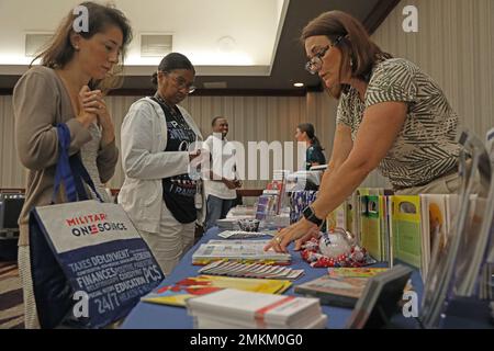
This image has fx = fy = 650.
1. Give the true size of the paper booklet at (210, 287) along its longest axis.
[A] 0.64 m
[B] 0.34 m
[C] 1.24 m
B
